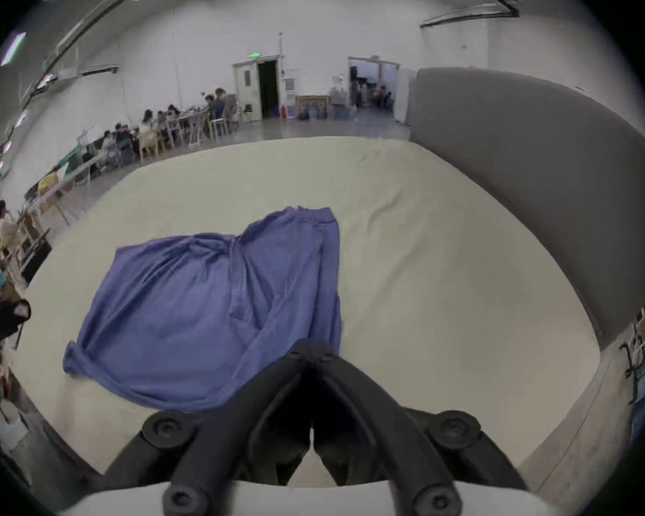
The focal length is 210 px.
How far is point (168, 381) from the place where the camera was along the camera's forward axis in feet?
0.65

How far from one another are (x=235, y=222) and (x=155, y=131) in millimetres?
5478

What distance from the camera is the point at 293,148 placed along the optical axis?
0.93m

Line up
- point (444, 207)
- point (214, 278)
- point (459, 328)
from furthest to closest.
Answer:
point (444, 207) → point (214, 278) → point (459, 328)

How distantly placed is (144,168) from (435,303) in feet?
5.63

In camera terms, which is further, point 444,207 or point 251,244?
point 444,207

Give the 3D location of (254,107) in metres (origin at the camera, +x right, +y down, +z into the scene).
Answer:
(-2.093, -4.809, 5.311)

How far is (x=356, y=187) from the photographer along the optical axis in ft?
1.93

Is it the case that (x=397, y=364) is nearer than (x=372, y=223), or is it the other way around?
(x=397, y=364)

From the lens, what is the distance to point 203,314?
27.9cm

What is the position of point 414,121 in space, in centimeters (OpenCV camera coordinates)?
(58.6, -84.6, 104.9)

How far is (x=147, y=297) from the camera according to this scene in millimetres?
288

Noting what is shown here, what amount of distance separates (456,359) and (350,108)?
6.66 metres

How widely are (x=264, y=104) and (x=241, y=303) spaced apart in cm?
742.3

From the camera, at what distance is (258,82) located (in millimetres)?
4850

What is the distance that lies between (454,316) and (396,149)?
0.94 m

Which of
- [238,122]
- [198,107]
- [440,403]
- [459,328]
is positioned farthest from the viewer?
[238,122]

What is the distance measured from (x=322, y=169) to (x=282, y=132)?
13.925ft

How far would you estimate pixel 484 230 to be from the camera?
0.45 meters

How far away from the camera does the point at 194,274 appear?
1.080 feet

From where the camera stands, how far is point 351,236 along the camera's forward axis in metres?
0.42

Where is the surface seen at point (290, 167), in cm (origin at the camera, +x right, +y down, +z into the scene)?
(-11.4, -33.6, 72.0)

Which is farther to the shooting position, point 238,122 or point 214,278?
point 238,122
